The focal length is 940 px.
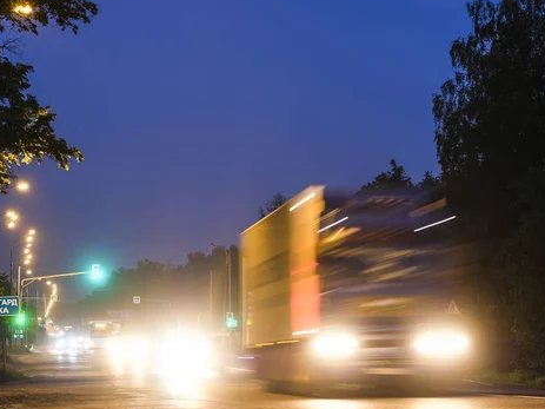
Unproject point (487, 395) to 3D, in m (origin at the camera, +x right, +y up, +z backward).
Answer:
(4.79, -4.24, -20.78)

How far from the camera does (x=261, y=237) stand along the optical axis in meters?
24.7

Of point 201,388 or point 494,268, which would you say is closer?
point 201,388

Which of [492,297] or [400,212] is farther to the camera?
[492,297]

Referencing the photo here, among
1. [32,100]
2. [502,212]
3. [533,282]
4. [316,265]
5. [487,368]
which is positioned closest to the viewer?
[316,265]

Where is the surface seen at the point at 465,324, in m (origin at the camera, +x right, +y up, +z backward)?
(4.04, -2.51, -19.60)

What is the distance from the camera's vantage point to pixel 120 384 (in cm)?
2887

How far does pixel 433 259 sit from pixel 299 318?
3.18 m

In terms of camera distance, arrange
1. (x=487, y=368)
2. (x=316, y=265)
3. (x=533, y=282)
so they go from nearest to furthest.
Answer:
1. (x=316, y=265)
2. (x=533, y=282)
3. (x=487, y=368)

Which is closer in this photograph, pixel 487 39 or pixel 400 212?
pixel 400 212

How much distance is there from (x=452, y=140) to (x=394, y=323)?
33.4 m

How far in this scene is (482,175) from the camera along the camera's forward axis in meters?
48.9

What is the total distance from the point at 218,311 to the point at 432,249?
41.4 ft

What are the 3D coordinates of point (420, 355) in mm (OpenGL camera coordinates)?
(2990, -3038, -18880)

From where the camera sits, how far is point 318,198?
19785 millimetres

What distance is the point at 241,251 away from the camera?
27.9m

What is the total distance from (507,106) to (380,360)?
31.8 metres

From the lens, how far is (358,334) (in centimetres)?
1873

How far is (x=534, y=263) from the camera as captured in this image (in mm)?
35339

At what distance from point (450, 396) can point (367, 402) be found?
2.47 meters

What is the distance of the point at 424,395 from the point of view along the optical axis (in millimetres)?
20292

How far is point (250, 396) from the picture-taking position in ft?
70.9

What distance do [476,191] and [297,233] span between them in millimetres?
30324
